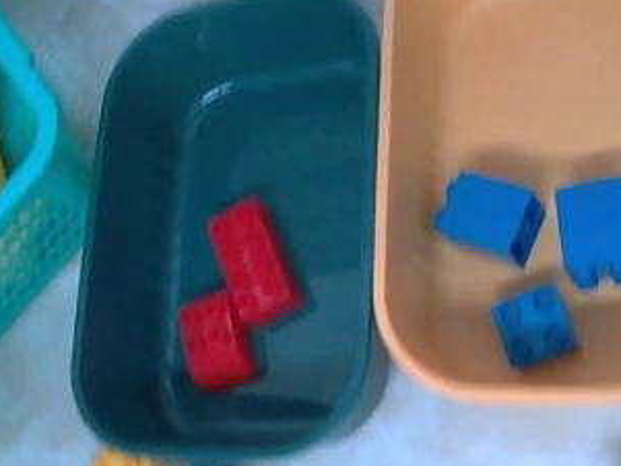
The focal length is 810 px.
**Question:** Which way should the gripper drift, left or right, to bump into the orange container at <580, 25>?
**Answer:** Right

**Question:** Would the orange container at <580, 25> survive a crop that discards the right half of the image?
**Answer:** No

